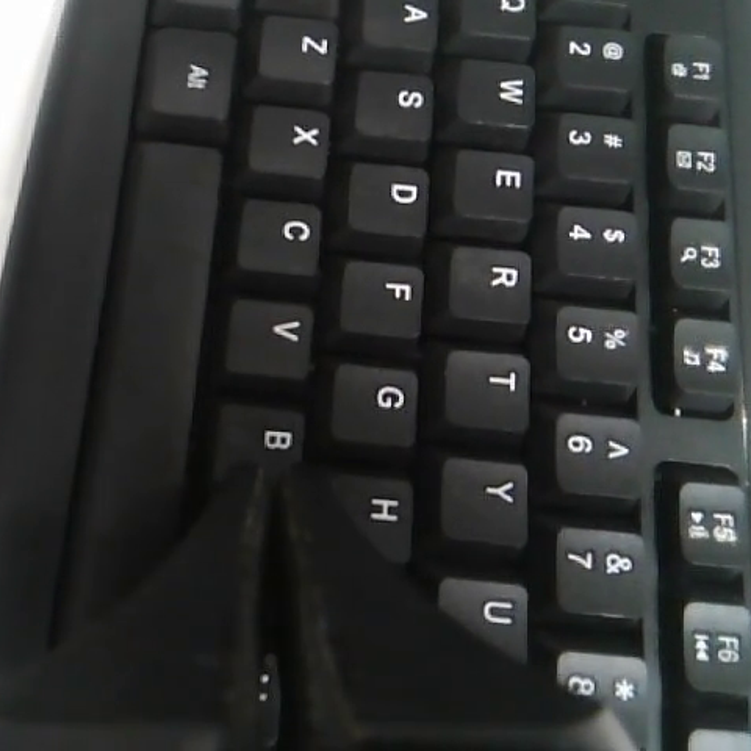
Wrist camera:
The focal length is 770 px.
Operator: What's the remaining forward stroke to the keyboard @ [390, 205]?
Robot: 4.1 cm
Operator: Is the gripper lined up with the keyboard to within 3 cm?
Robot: no
